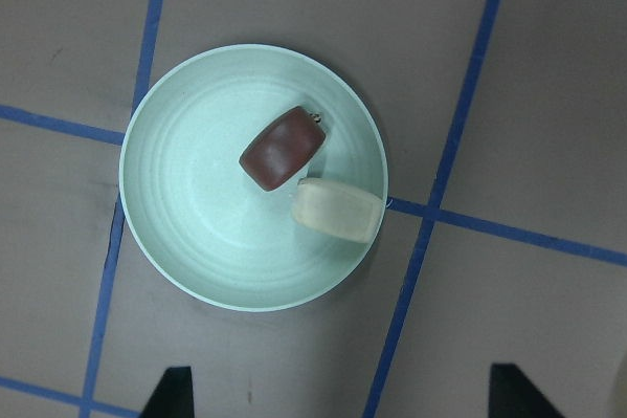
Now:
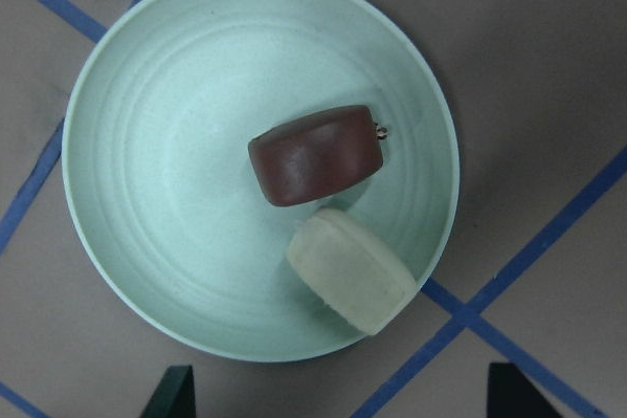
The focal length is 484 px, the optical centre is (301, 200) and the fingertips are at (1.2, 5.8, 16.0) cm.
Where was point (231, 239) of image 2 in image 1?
[256, 231]
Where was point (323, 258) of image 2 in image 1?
[315, 207]
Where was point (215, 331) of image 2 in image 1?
[271, 297]
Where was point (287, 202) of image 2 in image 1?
[277, 184]
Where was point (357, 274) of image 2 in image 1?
[339, 207]
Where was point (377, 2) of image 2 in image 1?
[278, 43]
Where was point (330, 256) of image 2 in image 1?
[318, 203]
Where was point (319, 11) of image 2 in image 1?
[246, 63]
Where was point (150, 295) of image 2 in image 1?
[220, 292]
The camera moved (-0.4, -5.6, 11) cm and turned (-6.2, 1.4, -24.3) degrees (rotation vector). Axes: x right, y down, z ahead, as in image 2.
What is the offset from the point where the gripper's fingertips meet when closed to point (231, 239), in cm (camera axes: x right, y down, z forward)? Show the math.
Match in image 1: (256, 231)
Lens distortion: small
Corrected for the turn = (256, 231) rotated by (6.2, -1.4, 24.3) degrees = (246, 156)
Disparity in y = 156 - 239 = -83 px
Pixels from centre = 156 - 200 = -44 px
Depth = (focal length × move down - pixels from centre × move ahead) / disparity = (484 × (-5.6) - (-44) × 11) / (-83) = (-2710.4 - (-484)) / (-83) = -2226.4 / (-83) = 26.8 cm
Right of the camera = (x - centre x) × depth / focal length = (231 - 301) × 26.8 / 484 = -3.9 cm
Down from the camera = (y - centre y) × depth / focal length = (239 - 200) × 26.8 / 484 = 2.2 cm
From the fingertips = (right, down, depth) - fingertips = (-3.9, 2.2, 26.8) - (1.2, 5.8, 16.0) = (-5.1, -3.6, 10.8) cm
Is that point where the fingertips would close? no
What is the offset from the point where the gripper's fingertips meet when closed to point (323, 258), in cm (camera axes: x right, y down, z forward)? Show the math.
Match in image 1: (315, 207)
Lens distortion: small
Corrected for the turn = (315, 207) rotated by (6.2, -1.4, 24.3) degrees = (310, 159)
Disparity in y = 159 - 258 = -99 px
Pixels from centre = 159 - 200 = -41 px
Depth = (focal length × move down - pixels from centre × move ahead) / disparity = (484 × (-5.6) - (-41) × 11) / (-99) = (-2710.4 - (-451)) / (-99) = -2259.4 / (-99) = 22.8 cm
Right of the camera = (x - centre x) × depth / focal length = (323 - 301) × 22.8 / 484 = 1.0 cm
Down from the camera = (y - centre y) × depth / focal length = (258 - 200) × 22.8 / 484 = 2.7 cm
From the fingertips = (right, down, depth) - fingertips = (1.0, 2.7, 22.8) - (1.2, 5.8, 16.0) = (-0.2, -3.1, 6.8) cm
Is that point where the fingertips would close? no
